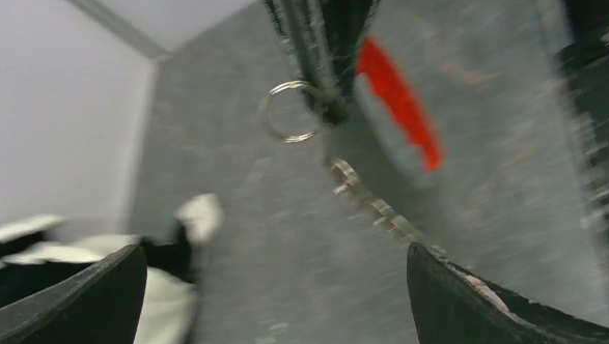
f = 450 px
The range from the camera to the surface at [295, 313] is 20.1 inches.
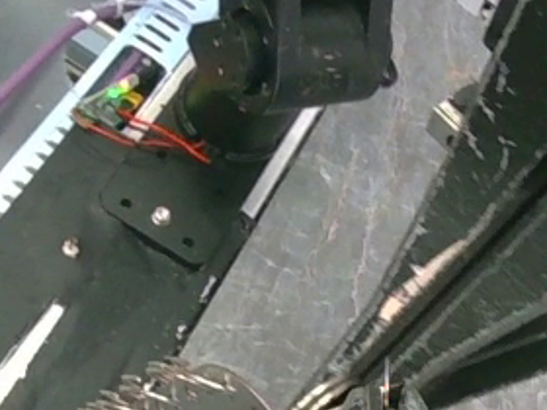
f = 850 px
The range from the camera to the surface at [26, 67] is 20.2 inches.
